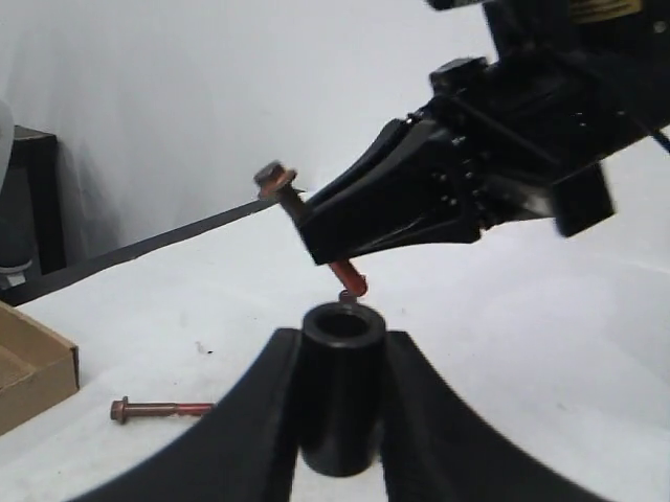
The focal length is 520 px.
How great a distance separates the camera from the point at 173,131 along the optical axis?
1.08 meters

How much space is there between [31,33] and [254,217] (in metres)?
0.88

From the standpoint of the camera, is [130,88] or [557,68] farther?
[130,88]

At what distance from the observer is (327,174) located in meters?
0.89

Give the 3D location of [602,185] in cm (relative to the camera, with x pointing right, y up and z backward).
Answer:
(9.7, 1.6, -19.0)

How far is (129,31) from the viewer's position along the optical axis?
1.05 m

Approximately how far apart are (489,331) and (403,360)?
0.44 metres

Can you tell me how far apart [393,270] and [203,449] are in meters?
0.57

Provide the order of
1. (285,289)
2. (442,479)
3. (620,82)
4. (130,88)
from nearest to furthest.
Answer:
(442,479)
(620,82)
(285,289)
(130,88)

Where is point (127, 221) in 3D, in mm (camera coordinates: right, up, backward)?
(-523, 19, -1301)

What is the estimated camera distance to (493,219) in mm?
207

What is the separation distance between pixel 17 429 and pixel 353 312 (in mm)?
371

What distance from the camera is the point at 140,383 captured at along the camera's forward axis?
42.6 centimetres

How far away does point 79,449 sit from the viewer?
0.36 m

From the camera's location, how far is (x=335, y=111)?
2.735 ft

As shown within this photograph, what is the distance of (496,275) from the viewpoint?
0.63 meters

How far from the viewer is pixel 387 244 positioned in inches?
8.73

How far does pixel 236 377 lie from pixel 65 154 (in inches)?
45.76

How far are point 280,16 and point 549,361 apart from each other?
64.6cm

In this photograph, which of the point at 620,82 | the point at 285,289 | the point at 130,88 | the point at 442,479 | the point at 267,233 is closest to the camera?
the point at 442,479

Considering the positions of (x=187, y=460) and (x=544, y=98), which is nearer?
(x=187, y=460)

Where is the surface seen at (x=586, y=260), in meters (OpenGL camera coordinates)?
(0.326, -0.042, -0.676)

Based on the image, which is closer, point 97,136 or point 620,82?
point 620,82
